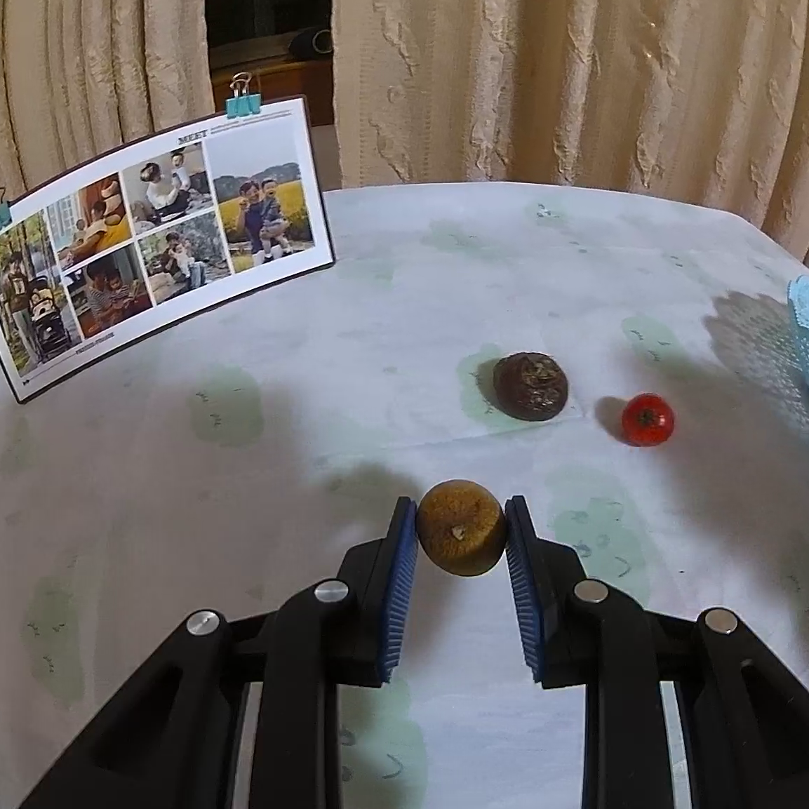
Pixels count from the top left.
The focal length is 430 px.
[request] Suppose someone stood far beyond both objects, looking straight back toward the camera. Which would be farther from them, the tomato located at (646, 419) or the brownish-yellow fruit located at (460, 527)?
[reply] the brownish-yellow fruit
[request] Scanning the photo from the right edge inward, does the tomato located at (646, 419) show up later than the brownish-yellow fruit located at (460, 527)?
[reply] no
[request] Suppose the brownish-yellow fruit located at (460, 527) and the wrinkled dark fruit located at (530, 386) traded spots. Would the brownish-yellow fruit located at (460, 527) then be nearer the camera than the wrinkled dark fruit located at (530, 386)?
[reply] no
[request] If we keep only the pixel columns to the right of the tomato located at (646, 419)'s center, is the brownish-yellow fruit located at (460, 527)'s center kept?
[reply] no
